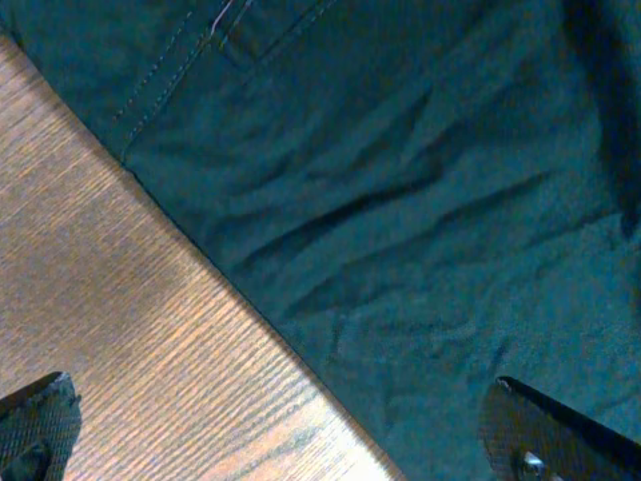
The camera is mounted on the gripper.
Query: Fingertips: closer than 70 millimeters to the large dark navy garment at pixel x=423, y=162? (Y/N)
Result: N.
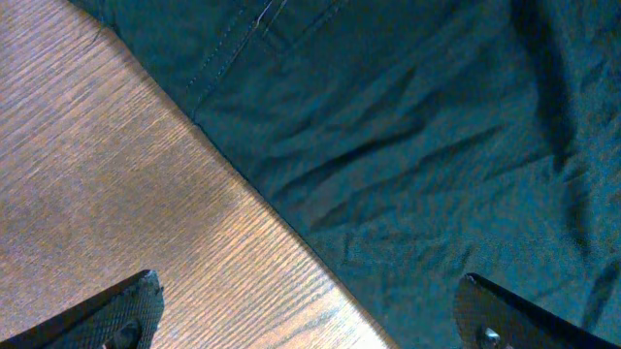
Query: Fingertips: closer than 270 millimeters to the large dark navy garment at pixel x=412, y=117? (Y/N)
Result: Y.
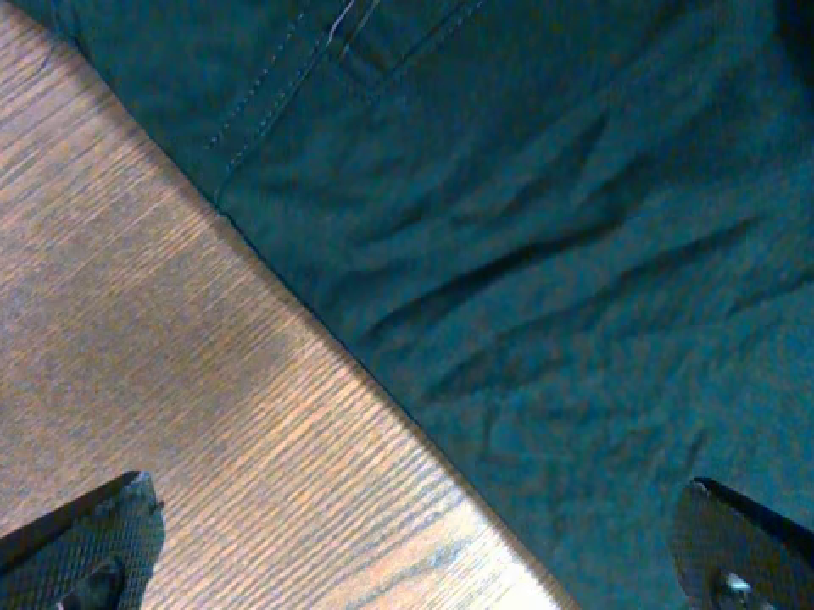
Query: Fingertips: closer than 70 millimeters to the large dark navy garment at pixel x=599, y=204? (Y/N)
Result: N.
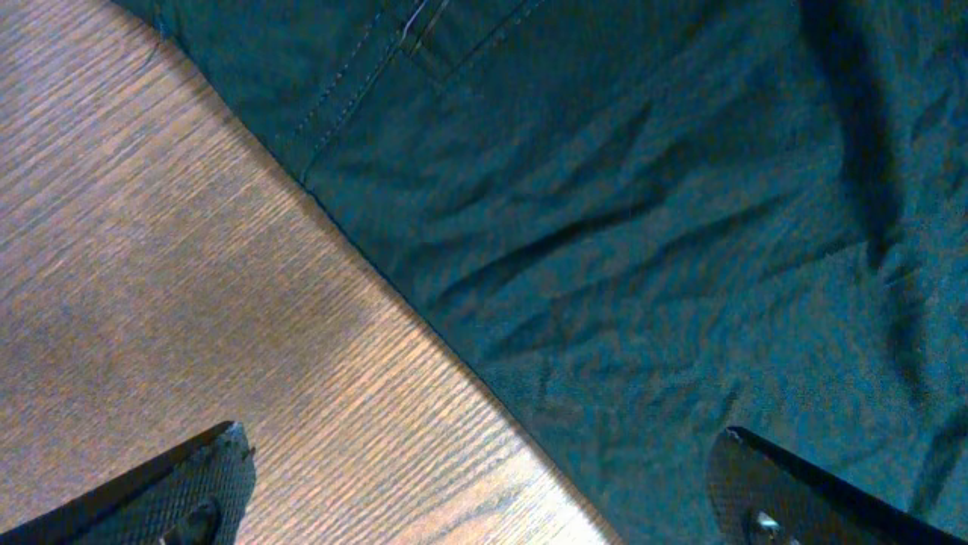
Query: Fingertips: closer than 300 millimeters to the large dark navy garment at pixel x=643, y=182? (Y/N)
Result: Y.
